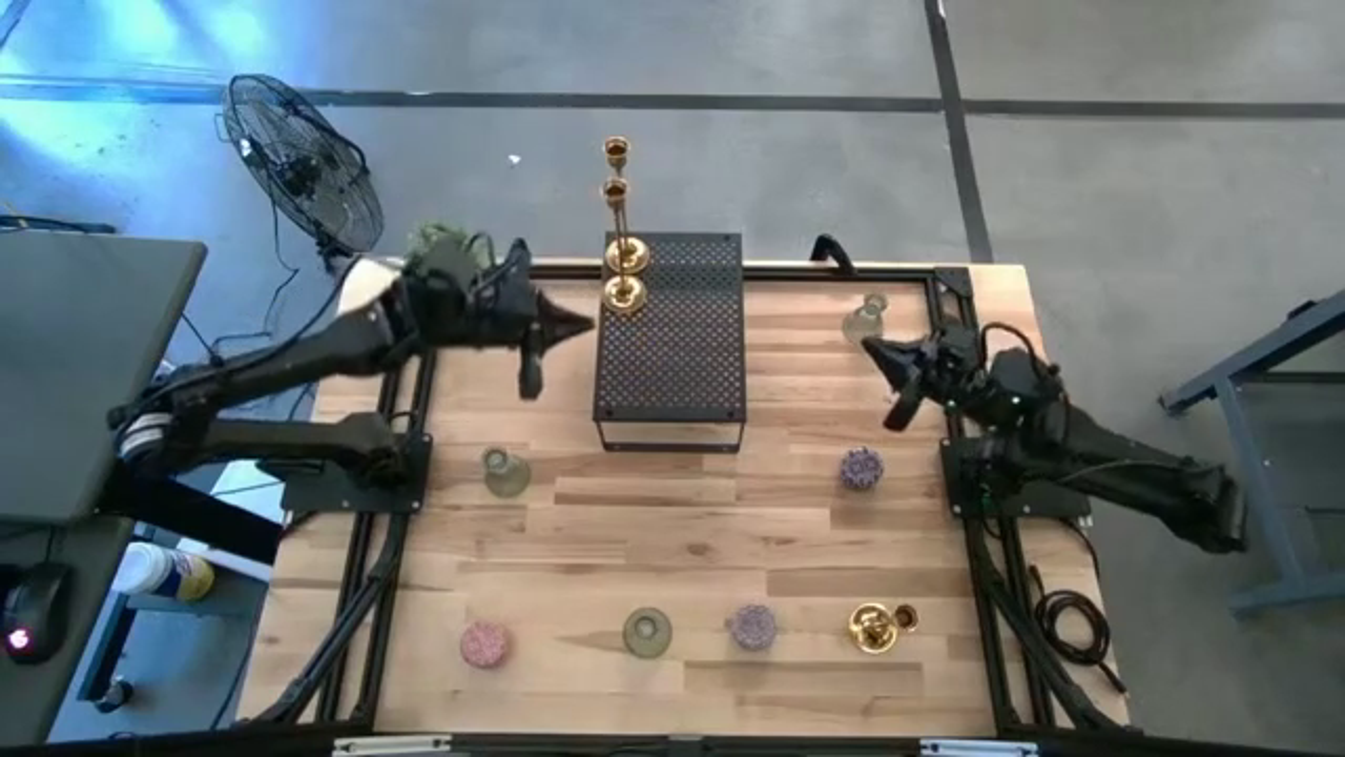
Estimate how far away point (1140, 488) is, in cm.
86.3
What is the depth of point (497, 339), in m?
0.791
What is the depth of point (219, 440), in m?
0.746
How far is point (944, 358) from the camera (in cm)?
80.4
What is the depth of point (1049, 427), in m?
0.812
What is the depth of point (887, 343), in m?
0.896
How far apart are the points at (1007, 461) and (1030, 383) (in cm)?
17.9
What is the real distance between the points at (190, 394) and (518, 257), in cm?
36.7
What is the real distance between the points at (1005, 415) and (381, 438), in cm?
81.6
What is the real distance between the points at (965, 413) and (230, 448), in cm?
88.5
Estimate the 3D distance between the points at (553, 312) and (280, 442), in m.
0.365
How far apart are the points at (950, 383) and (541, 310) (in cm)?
51.6
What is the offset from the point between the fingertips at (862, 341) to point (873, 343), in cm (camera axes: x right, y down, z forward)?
1.1, 0.3, -1.1
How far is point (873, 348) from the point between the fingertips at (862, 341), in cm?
2.1
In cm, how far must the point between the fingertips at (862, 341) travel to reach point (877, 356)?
3.0
